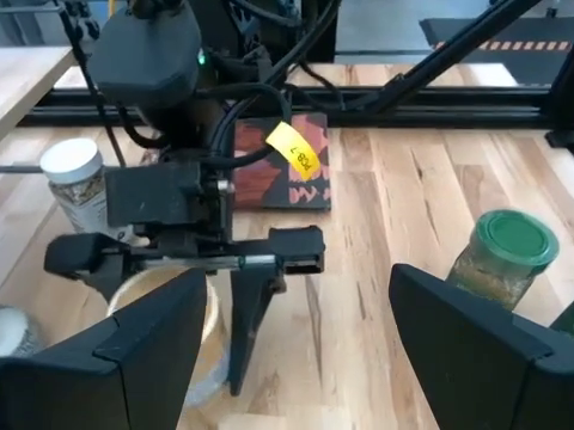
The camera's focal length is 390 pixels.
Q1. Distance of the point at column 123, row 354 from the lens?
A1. roughly 6 cm

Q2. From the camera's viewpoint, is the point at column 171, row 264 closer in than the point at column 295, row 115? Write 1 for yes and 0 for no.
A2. 1

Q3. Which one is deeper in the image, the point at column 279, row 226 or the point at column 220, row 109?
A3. the point at column 279, row 226

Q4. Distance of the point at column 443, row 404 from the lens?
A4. roughly 8 cm

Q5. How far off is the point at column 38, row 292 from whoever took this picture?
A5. roughly 33 cm

